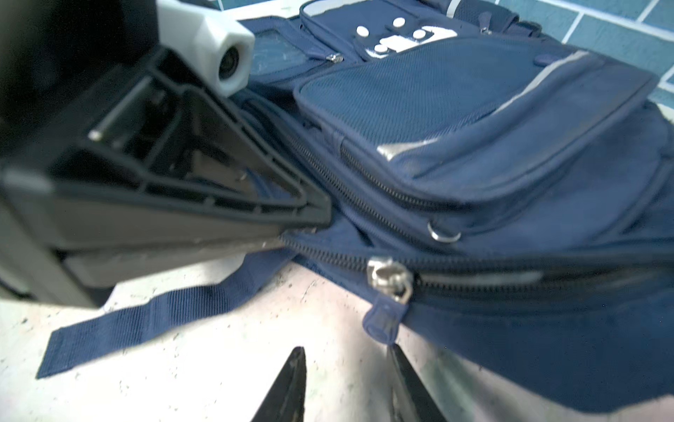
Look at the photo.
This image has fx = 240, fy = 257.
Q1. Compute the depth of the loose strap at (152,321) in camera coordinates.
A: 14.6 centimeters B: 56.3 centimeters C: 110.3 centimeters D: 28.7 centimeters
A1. A

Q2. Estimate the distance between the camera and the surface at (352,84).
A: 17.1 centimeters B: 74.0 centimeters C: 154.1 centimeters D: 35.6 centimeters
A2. A

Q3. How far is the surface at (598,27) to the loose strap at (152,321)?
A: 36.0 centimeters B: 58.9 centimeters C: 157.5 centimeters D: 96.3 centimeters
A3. B

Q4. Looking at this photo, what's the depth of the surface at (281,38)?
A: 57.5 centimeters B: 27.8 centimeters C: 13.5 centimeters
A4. B

